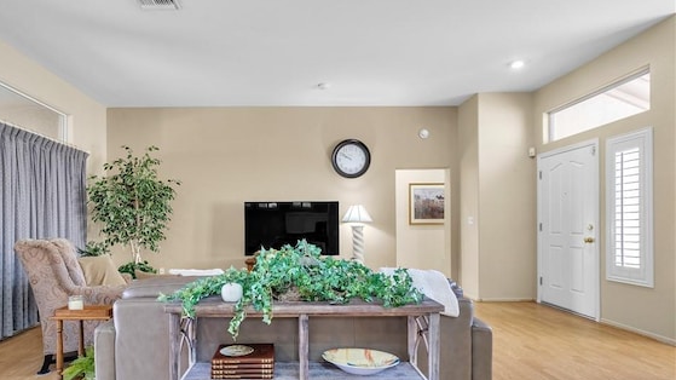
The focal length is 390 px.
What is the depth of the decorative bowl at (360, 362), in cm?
173.0
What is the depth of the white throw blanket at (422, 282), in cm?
186.8
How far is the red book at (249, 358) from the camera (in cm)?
167.3
